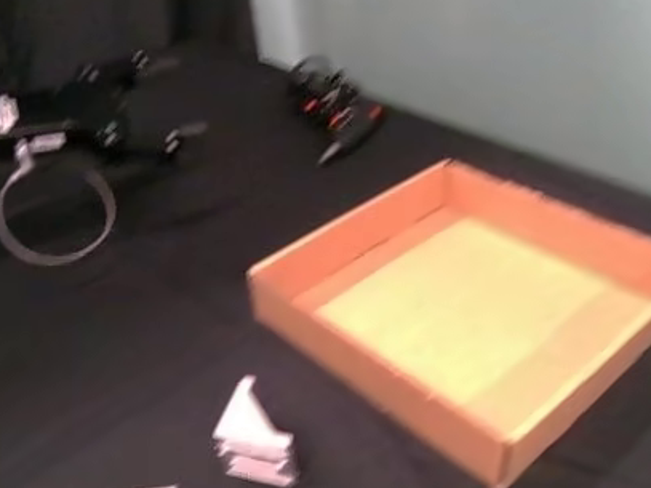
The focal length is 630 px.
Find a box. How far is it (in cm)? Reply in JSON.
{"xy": [479, 296], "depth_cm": 43.2}
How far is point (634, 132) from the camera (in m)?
0.773
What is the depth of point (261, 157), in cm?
61.9
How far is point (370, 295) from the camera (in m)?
0.443
